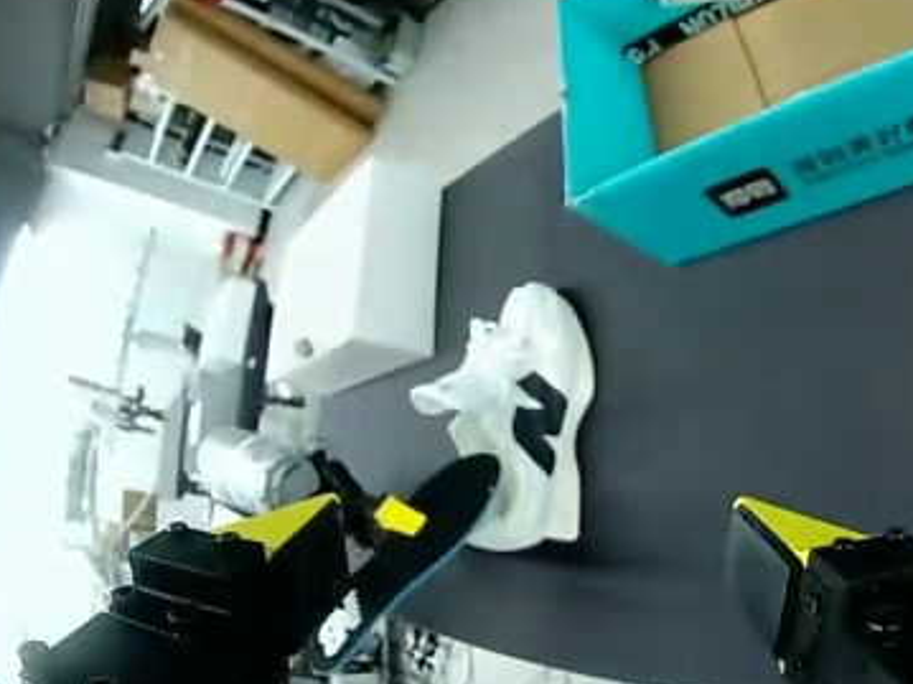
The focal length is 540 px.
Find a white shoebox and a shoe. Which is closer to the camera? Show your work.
White shoebox: at (352, 321), depth ≈ 70.0 cm
Shoe: at (517, 397), depth ≈ 52.7 cm
Depths: 52.7 < 70.0
Closer to the camera: shoe
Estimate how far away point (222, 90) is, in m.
2.91
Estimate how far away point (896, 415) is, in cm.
33.9
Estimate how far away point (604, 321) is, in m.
0.58
